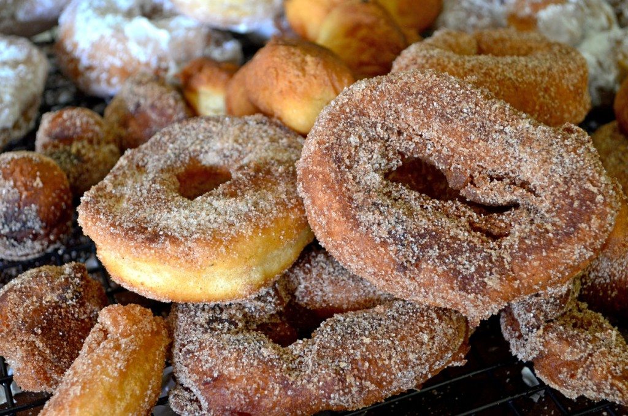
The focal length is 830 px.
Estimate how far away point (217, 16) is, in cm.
40.2
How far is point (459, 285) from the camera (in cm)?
25.6
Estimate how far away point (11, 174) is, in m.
0.321
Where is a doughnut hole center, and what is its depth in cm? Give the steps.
Position in the image: (201, 179)
Edge pixels: (179, 186), (230, 172)
Size in pixels = √((230 − 179)² + (186 − 172)²) = 53 px
Real size ≈ 2.0 cm
Distance from the camera = focal length × real size ÷ size in pixels = 830 × 2.0 ÷ 53 = 31.3 cm
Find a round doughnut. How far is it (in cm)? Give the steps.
Position in the image: (489, 173)
Edge pixels: (303, 156), (609, 231)
Size in pixels = √((609 − 303)² + (231 − 156)²) = 315 px
Real size ≈ 10.2 cm
Distance from the camera = focal length × real size ÷ size in pixels = 830 × 10.2 ÷ 315 = 26.9 cm
